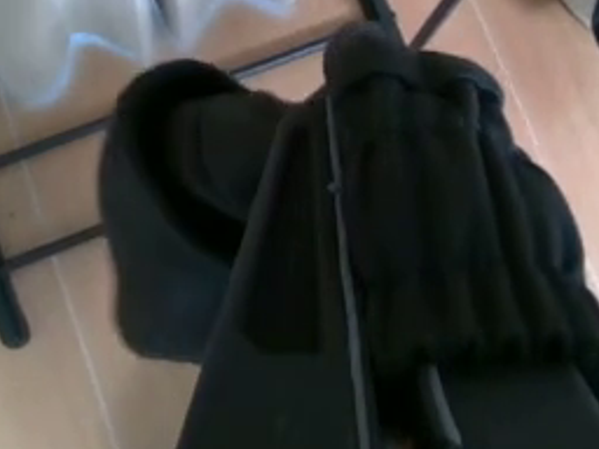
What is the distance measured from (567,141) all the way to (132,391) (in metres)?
0.86

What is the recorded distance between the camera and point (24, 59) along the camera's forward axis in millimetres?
1150

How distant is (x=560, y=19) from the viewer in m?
1.39

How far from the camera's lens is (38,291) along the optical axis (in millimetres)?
1245

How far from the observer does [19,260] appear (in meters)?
1.24

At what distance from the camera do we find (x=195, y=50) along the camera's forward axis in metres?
1.32

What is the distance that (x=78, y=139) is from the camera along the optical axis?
1278 millimetres

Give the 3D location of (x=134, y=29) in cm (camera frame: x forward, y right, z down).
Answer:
(116.0, -25.3, -30.3)

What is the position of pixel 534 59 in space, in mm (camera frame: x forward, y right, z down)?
(1377, 427, -302)

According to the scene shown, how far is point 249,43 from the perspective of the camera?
1.33m

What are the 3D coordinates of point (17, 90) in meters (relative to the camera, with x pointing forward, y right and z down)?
(1.232, -0.457, -0.221)

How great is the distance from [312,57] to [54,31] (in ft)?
1.42

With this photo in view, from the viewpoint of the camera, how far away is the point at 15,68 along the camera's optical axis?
115.3 centimetres

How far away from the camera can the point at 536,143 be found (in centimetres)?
135.5
